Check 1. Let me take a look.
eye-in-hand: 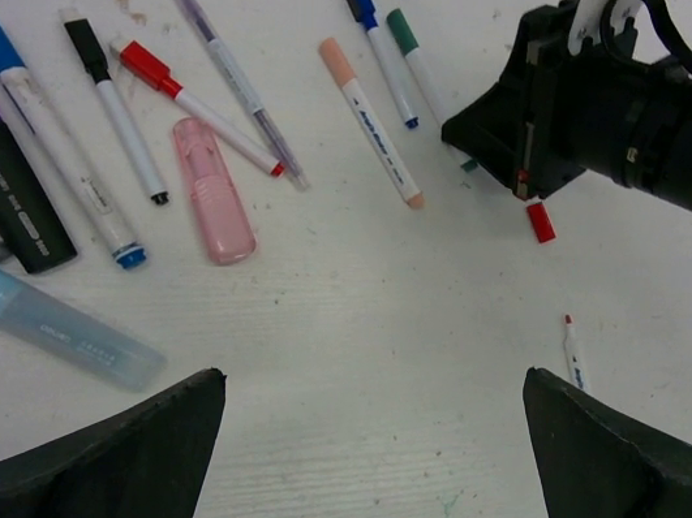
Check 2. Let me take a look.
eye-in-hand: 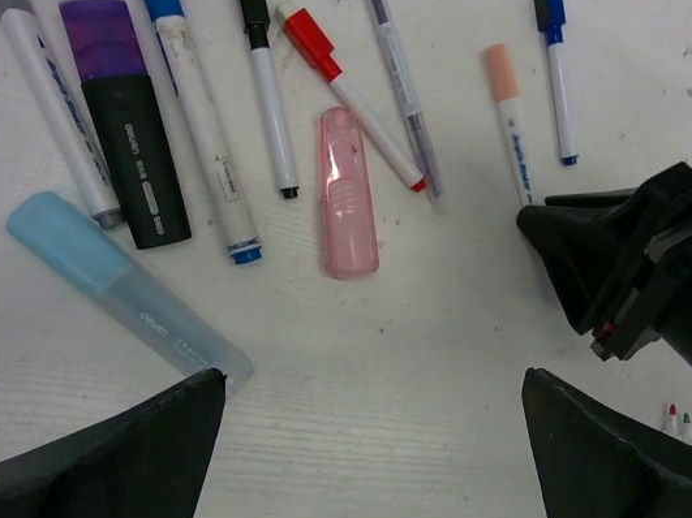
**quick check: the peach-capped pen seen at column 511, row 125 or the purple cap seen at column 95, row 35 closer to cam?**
the purple cap

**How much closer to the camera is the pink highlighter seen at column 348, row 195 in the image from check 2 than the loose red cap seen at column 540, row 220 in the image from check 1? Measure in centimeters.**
13.2 centimetres

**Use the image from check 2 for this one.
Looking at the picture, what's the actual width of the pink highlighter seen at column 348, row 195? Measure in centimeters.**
about 2.5 centimetres

